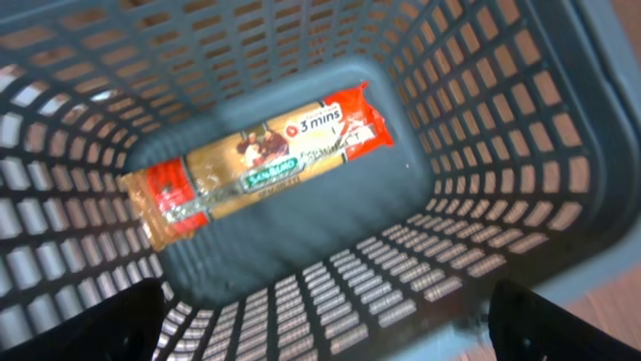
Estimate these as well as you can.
The longest visible dimension of the orange-ended snack packet is 315 millimeters.
The estimated width of the orange-ended snack packet is 83 millimeters.
Along the camera's viewing axis, the grey basket is 349 millimeters out.
In camera coordinates, the orange-ended snack packet has a depth of 381 millimeters.
